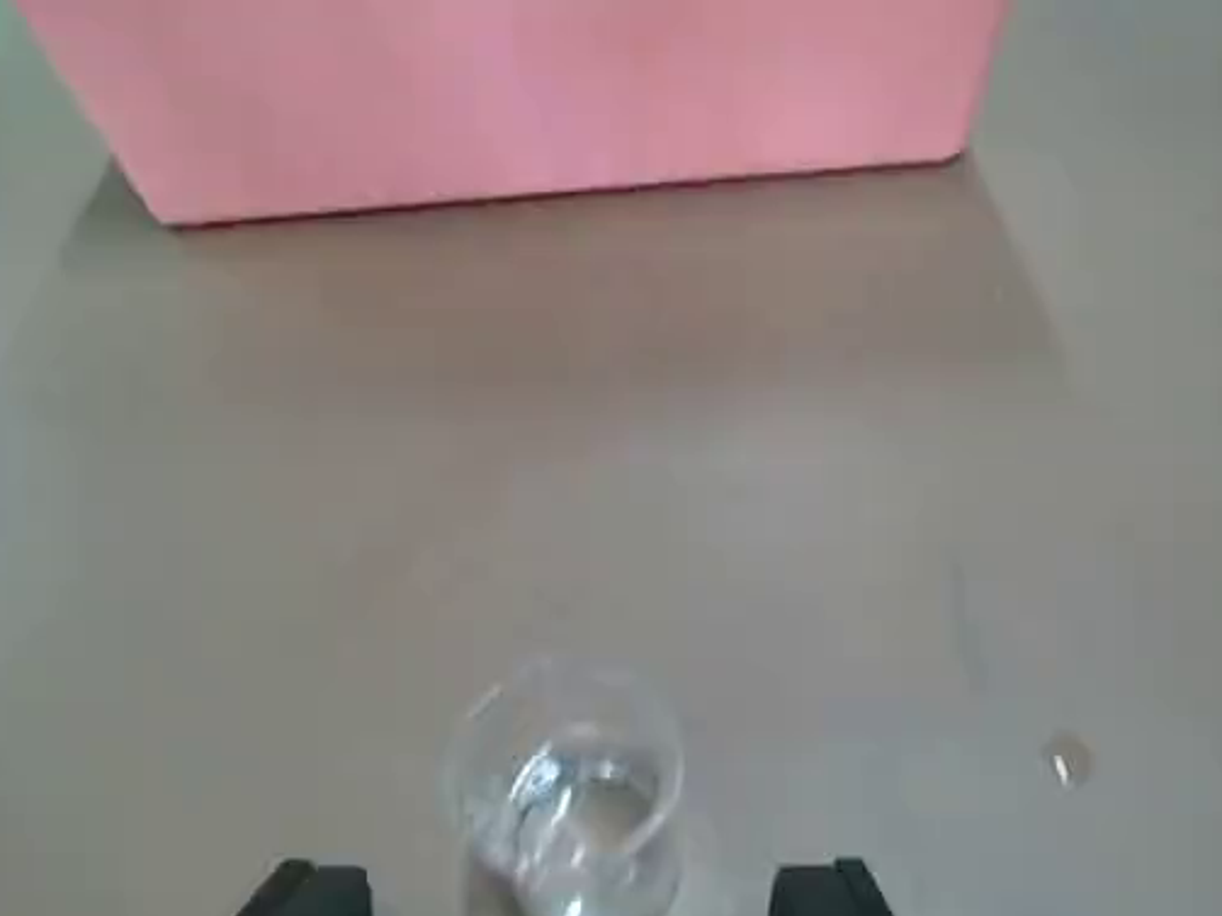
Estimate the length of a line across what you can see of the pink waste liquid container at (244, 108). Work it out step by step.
True size ≈ 29.6 cm
Edges: (86, 110), (975, 110)
Size in pixels = 975 − 86 = 889 px
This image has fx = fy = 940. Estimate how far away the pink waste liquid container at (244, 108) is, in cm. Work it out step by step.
Depth = focal length × true size / size in pixels = 940 × 29.6 / 889 = 31.3 cm
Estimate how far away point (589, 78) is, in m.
0.30
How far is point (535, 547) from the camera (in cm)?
24.3
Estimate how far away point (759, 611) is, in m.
0.23
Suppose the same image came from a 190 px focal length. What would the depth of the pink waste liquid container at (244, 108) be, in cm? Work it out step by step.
Depth = focal length × true size / size in pixels = 190 × 29.6 / 889 = 6.3 cm
